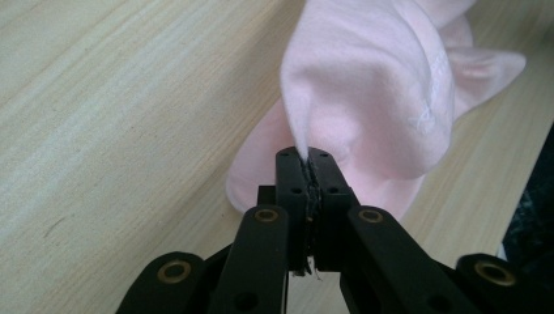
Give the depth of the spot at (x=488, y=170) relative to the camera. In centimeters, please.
16.8 centimeters
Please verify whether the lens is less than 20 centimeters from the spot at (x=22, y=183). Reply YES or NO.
YES
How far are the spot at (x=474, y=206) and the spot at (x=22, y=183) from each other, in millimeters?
216 millimeters
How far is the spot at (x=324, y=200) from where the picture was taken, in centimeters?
7.5 centimeters
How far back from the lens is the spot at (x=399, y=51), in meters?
0.092 meters
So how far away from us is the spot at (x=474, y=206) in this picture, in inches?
6.4 inches
